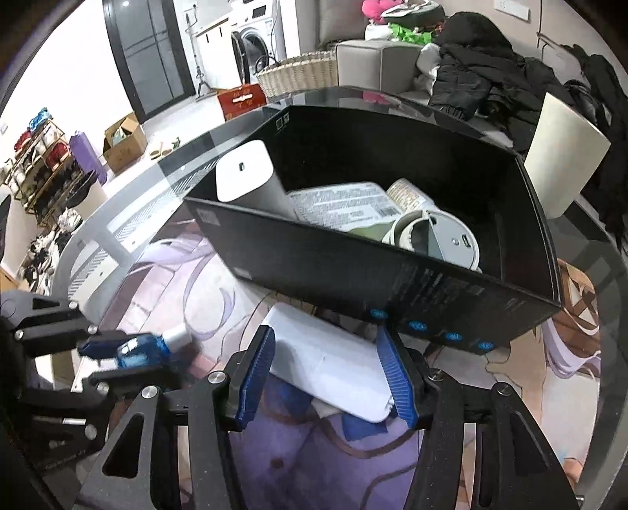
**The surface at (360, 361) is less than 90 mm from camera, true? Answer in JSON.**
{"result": false}

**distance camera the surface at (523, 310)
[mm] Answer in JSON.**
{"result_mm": 72}

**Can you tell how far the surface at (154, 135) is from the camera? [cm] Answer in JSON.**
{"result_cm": 154}

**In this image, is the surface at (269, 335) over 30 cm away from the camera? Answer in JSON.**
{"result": false}

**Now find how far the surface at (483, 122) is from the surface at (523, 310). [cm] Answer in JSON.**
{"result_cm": 70}

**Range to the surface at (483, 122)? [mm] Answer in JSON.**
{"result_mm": 472}

